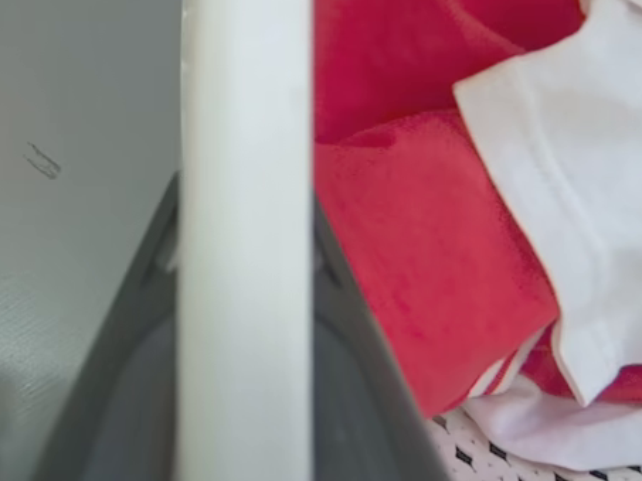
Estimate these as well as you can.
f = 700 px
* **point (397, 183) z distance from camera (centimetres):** 15.8
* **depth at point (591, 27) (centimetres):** 15.1
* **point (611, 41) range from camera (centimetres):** 15.4
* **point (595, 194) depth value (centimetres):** 17.4
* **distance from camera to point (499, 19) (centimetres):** 16.3
